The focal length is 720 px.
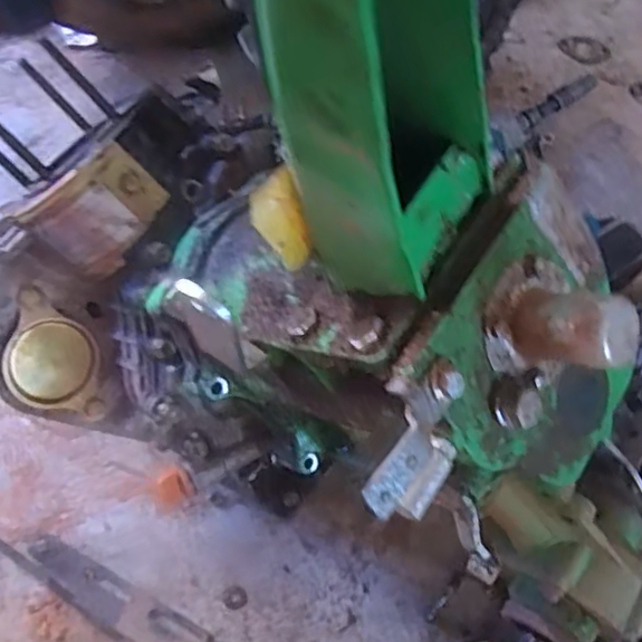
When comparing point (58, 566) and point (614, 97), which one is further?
point (614, 97)

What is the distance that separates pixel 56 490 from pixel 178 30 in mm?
540

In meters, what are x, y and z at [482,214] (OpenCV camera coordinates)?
(0.076, -0.050, 0.330)

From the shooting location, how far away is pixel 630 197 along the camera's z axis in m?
0.848

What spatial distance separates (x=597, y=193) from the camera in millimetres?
834

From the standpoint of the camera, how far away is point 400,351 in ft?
1.006

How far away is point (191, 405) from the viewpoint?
21.21 inches

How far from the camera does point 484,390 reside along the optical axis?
32.5cm

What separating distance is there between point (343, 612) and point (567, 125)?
2.060ft

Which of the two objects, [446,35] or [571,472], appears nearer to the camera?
[446,35]

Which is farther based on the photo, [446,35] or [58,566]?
[58,566]

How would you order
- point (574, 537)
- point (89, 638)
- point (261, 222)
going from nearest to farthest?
point (261, 222)
point (574, 537)
point (89, 638)

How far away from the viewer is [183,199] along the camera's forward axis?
21.09 inches

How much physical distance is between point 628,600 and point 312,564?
0.893 ft

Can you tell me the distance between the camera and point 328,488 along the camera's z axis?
68.4 cm

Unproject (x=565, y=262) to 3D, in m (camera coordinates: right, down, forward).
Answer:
(0.120, -0.029, 0.344)

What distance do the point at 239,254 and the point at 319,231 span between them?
0.136m

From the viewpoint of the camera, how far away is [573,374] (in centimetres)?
35.3

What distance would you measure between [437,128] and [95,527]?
52.3 cm

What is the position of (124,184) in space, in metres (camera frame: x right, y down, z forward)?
(-0.136, -0.096, 0.508)

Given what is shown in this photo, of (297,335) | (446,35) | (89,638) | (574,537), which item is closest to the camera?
(446,35)

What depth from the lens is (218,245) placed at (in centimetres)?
47.7

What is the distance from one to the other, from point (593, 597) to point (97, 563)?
16.74 inches
